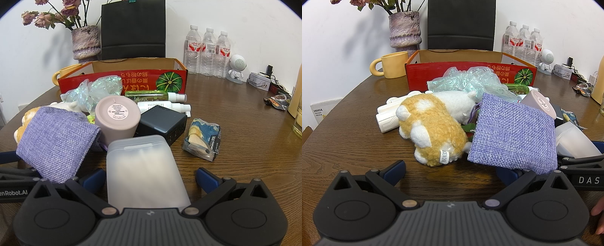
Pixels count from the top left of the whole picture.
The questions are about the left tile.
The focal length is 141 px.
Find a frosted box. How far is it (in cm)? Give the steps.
Pixel: (143, 170)
Endpoints: (106, 176), (179, 172)
Apparent span = sqrt((179 - 106)^2 + (176 - 172)^2) = 73 px
Physical span: about 5.6 cm
Distance = focal length * physical span / apparent span = 141 * 5.6 / 73 = 10.8 cm
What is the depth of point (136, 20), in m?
0.38
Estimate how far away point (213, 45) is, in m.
0.45
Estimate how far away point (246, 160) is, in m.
0.17
